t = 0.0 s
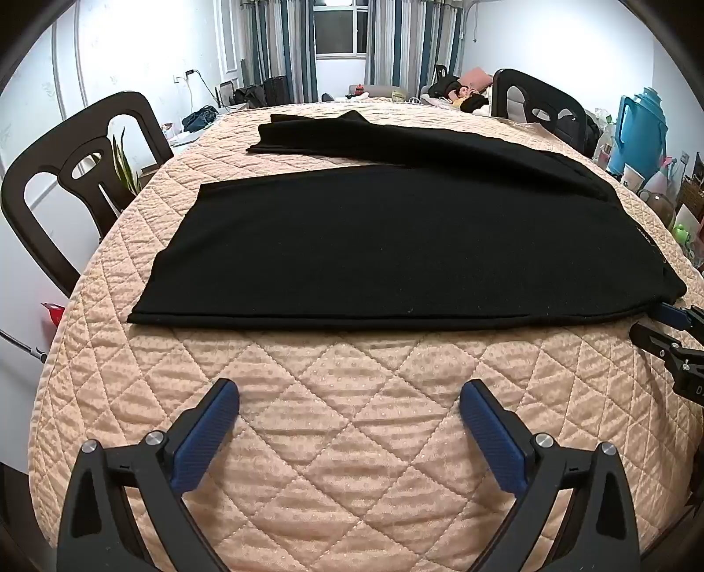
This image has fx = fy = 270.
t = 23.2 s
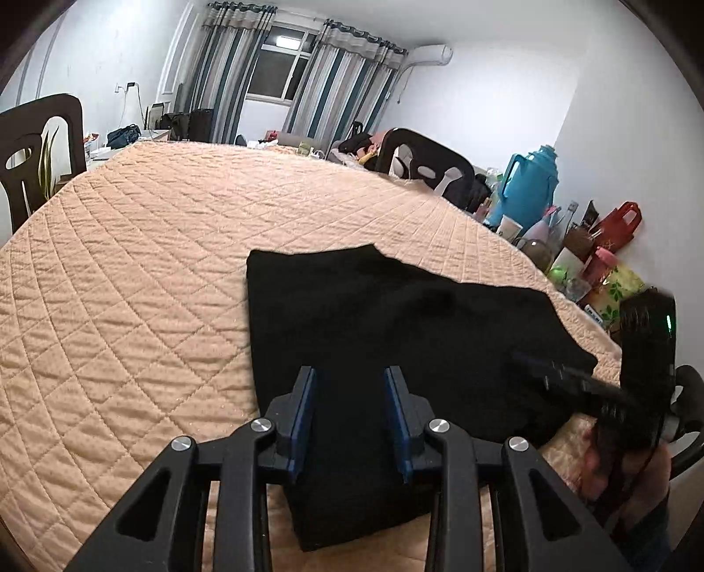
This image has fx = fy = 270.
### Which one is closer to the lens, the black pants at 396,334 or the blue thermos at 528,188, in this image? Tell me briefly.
The black pants sits closer.

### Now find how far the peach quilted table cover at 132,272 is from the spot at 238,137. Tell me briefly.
About 232.7 cm apart.

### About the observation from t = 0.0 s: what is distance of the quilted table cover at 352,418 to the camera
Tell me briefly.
10.2 cm or so.

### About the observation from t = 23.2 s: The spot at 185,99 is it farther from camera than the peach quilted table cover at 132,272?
Yes

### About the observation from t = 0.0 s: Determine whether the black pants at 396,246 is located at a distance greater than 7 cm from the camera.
Yes

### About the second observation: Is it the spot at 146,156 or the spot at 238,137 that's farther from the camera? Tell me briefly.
The spot at 238,137 lies farther out.

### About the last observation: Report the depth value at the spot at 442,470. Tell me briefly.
About 6.1 cm from the camera.

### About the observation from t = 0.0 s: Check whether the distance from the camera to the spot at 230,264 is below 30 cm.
Yes

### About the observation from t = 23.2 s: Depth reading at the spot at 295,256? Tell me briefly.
It's roughly 21.8 cm from the lens.

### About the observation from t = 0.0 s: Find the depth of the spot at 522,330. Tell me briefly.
The spot at 522,330 sits about 12.6 cm away.

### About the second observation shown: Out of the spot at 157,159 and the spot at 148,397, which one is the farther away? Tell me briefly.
The spot at 157,159 is deeper.

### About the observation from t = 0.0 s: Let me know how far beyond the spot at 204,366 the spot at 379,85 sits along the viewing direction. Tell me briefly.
Something like 279.8 cm.

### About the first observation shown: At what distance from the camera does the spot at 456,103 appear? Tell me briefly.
The depth is 212.4 cm.

